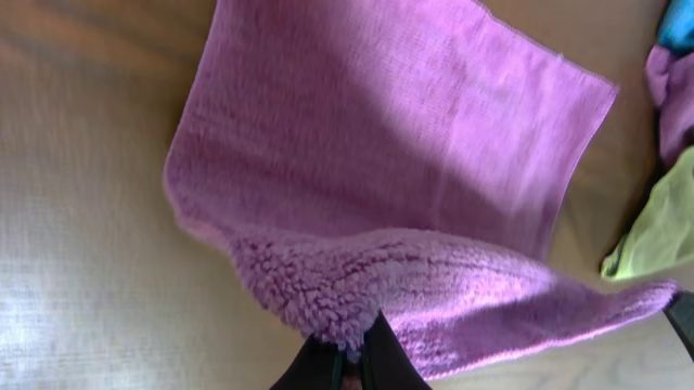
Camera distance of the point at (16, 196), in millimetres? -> 128 mm
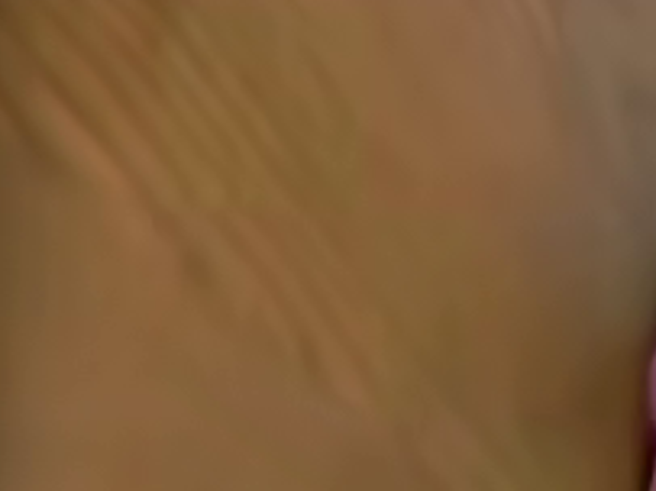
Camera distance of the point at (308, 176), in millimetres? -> 440 mm
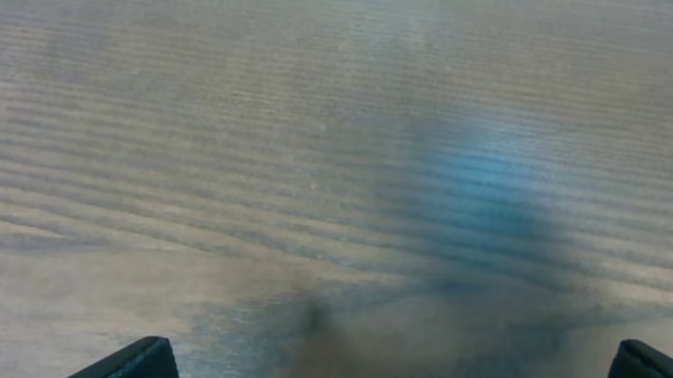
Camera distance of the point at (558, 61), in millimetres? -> 232 mm
